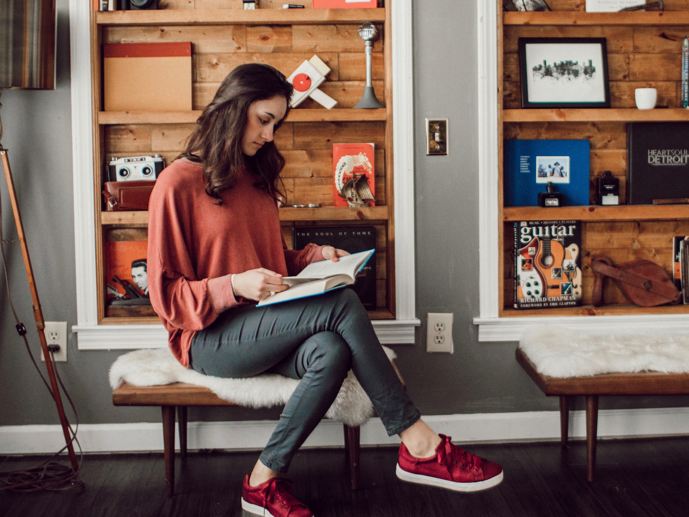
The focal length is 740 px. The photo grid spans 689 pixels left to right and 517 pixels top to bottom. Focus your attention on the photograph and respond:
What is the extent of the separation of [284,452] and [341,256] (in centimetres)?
63

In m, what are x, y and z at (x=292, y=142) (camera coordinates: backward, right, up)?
(-2.68, -0.19, 0.42)

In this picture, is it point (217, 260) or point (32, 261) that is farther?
point (32, 261)

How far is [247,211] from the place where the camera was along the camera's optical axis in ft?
7.06

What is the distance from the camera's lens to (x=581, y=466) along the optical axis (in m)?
2.41

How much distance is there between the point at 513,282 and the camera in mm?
2744

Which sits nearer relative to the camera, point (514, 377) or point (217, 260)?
point (217, 260)

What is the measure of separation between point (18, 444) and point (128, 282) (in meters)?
0.68

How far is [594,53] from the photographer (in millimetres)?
2671

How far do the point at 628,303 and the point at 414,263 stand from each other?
0.86 metres

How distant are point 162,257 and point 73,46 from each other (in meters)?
0.98

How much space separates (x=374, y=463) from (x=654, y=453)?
0.97 metres

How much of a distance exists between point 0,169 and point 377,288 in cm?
137

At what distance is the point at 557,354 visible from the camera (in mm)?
2326

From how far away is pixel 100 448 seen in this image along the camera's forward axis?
2.63 meters

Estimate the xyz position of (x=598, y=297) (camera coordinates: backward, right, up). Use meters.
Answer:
(-2.70, 0.94, -0.15)

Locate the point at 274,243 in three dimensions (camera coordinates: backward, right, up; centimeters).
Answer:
(-224, -21, 5)

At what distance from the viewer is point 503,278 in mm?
2652

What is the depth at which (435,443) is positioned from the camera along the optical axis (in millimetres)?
2020

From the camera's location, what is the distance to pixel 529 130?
107 inches
